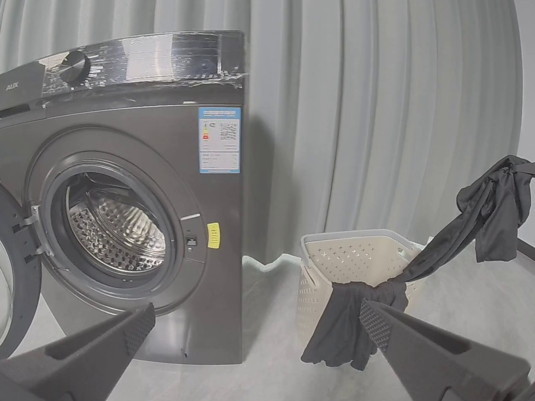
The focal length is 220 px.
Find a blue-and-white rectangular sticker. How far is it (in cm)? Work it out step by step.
Position in the image: (220, 123)
Endpoints: (218, 173), (220, 106)
Span in the image = sqrt((220 - 218)**2 + (173 - 106)**2) = 67 px
Actual span ~ 11.0 cm
Depth = focal length * actual span / span in the image = 220 * 11.0 / 67 = 36.1 cm
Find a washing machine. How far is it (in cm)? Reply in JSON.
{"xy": [114, 208], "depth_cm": 66.1}
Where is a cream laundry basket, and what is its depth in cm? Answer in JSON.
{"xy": [355, 256], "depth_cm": 73.9}
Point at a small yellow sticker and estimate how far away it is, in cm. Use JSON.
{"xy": [212, 227], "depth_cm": 40.4}
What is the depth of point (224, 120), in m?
0.344
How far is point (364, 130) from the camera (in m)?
0.903
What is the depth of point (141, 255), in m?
0.679
